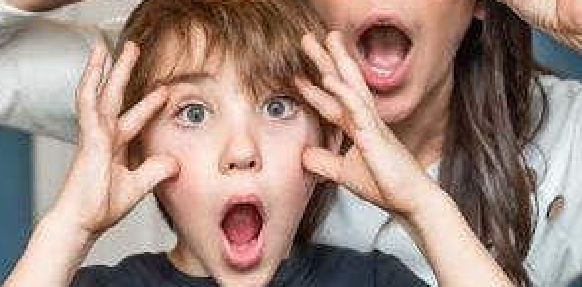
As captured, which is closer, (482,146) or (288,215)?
(288,215)

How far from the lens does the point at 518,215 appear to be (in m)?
1.60

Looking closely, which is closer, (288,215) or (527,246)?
(288,215)

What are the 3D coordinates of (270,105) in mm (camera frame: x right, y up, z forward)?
(-18, 34, 1361)

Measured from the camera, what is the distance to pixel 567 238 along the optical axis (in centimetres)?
169

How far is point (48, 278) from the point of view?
122cm

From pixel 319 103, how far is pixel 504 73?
416 millimetres

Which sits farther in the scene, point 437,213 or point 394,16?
point 394,16

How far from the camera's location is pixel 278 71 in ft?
4.41

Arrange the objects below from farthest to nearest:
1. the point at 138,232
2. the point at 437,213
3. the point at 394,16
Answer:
the point at 138,232 > the point at 394,16 > the point at 437,213

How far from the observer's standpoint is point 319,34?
4.73ft

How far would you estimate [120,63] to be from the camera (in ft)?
4.25

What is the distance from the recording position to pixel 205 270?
1.40 metres

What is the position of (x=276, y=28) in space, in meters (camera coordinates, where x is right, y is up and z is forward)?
(-0.01, 0.10, 1.37)

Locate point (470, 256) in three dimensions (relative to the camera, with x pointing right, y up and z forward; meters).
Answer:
(0.14, -0.09, 1.25)

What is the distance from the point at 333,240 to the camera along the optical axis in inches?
62.6

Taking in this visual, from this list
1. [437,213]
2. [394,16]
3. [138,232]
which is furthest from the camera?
[138,232]

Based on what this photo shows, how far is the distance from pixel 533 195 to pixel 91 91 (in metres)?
0.57

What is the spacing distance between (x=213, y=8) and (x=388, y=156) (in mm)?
226

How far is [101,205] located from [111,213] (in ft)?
0.07

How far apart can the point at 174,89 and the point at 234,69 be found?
0.06 m

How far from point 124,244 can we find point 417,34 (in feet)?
5.13

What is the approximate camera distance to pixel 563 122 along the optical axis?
1.69 m
